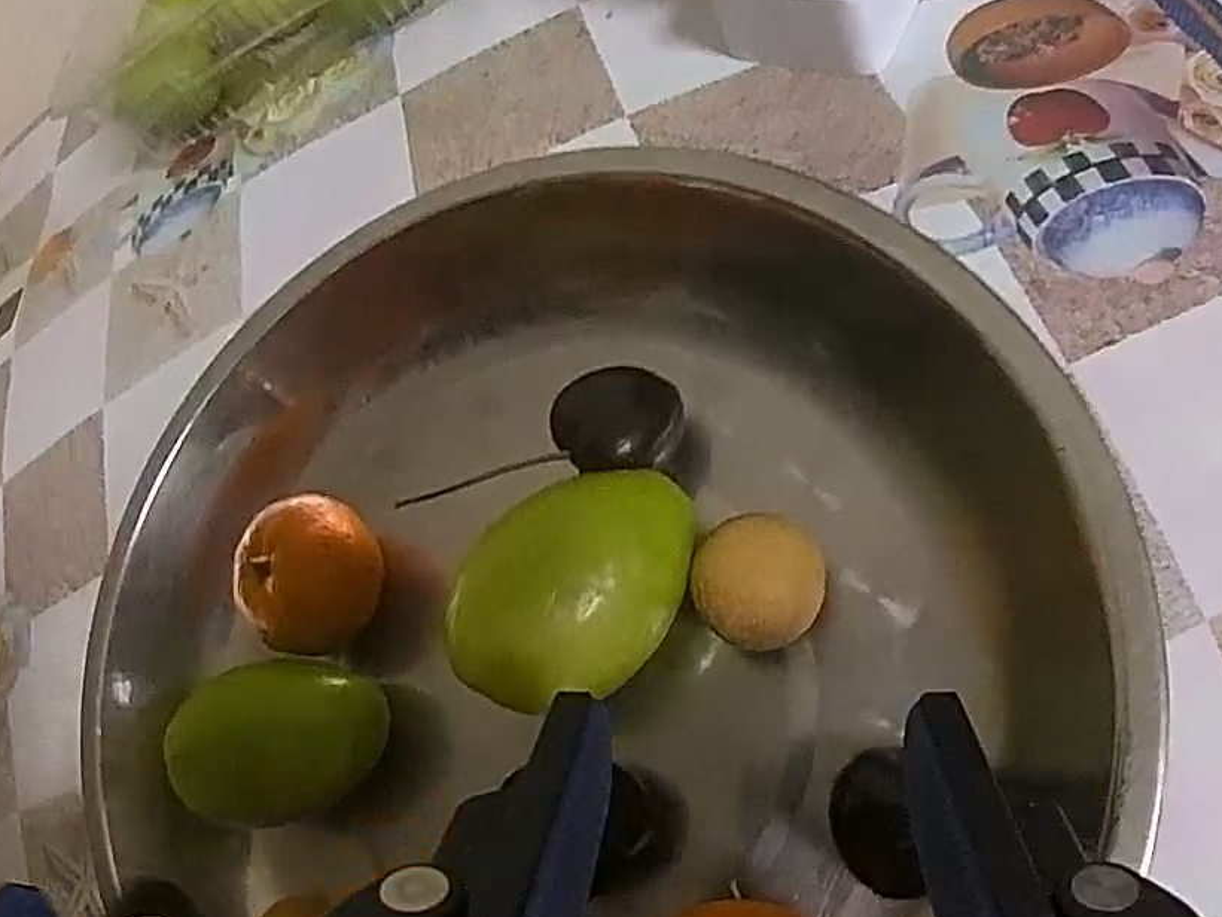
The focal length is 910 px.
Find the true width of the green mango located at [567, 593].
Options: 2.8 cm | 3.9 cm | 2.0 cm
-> 3.9 cm
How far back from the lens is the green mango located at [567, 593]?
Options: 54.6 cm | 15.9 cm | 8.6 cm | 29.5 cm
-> 15.9 cm
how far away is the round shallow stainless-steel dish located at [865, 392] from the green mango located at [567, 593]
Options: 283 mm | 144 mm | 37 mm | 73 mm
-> 73 mm
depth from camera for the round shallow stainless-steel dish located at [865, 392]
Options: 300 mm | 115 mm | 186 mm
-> 186 mm
